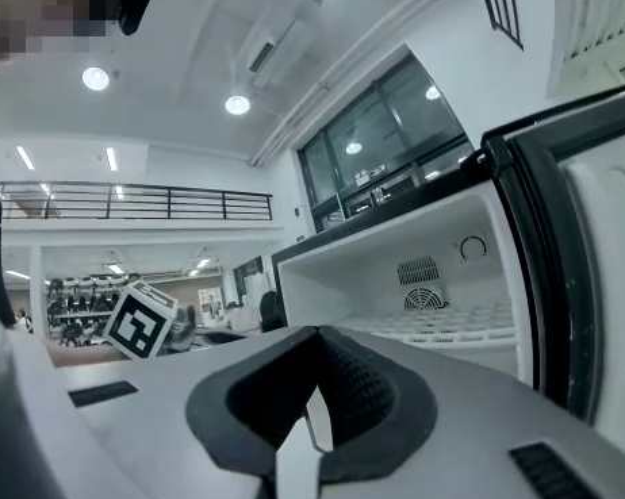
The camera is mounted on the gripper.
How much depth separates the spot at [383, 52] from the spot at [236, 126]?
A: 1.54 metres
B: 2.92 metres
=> A
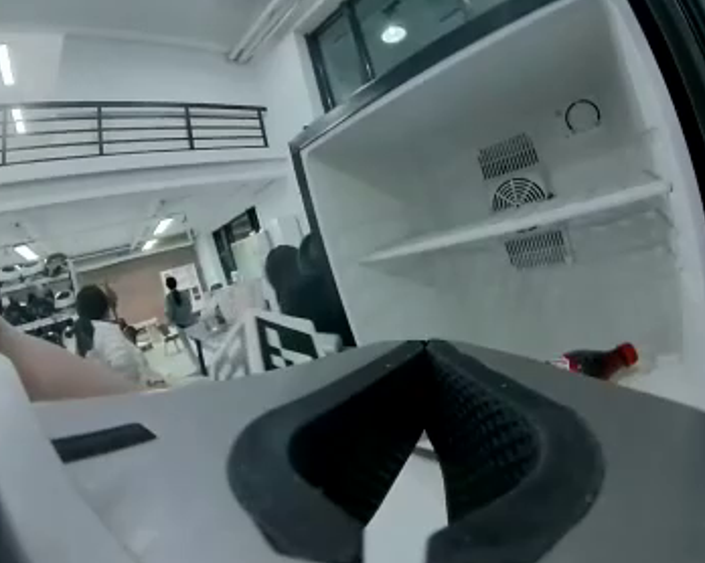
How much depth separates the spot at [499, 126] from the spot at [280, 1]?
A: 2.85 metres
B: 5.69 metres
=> A
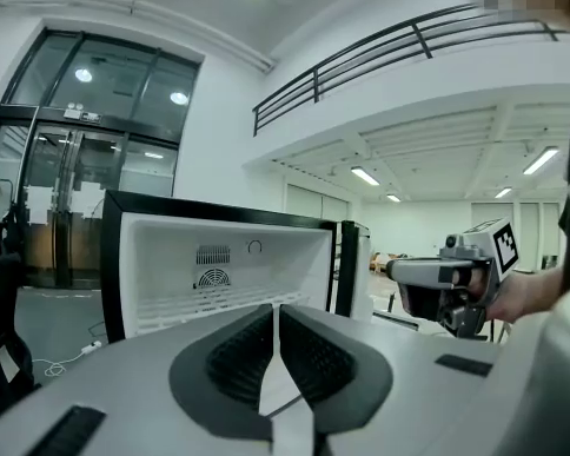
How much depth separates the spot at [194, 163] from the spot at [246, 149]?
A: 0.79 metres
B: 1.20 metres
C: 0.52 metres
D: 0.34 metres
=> C
